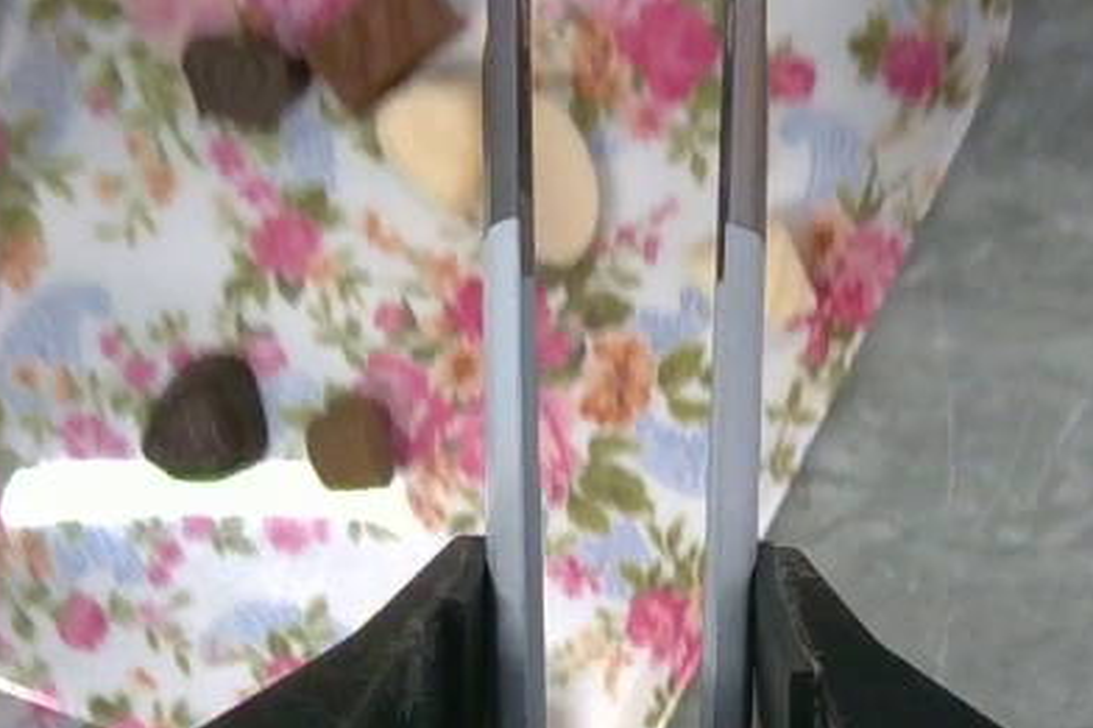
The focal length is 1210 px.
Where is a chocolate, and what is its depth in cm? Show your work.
Position in the image: (207, 419)
Edges: (206, 355), (206, 478)
Apparent size = 478 - 355 = 123 px
True size ≈ 3.1 cm
Depth = focal length * true size / apparent size = 1210 * 3.1 / 123 = 30.5 cm
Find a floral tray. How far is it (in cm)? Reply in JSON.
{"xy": [34, 562], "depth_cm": 32.3}
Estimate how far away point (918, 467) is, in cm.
33.4
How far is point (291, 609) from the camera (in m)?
0.330
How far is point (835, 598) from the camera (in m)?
0.123
